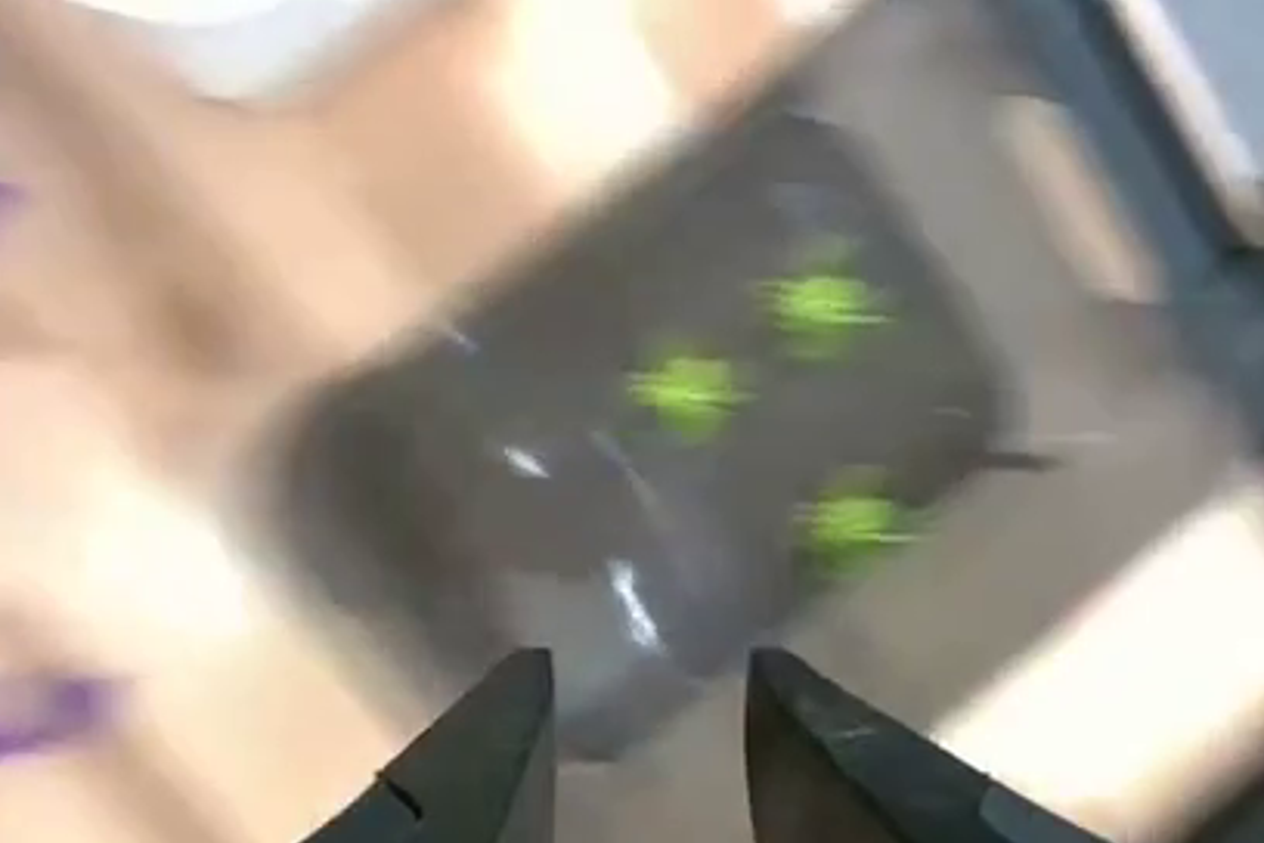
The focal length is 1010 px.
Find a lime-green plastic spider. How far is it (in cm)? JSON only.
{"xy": [689, 392], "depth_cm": 28.4}
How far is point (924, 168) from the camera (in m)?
0.29
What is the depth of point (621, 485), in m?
0.28
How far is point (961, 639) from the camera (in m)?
0.30
